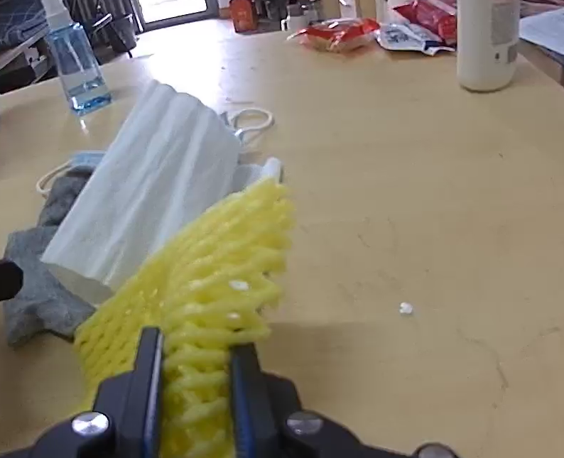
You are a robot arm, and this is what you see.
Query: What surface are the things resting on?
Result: They're on a light wood-coloured tabletop.
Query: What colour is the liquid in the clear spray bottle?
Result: Light blue
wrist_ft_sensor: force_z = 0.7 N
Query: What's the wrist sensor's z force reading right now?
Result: 0.7 N
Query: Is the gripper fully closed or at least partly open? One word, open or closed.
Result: Open
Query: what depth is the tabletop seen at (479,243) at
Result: 201 millimeters
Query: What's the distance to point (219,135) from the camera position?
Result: 225 millimeters
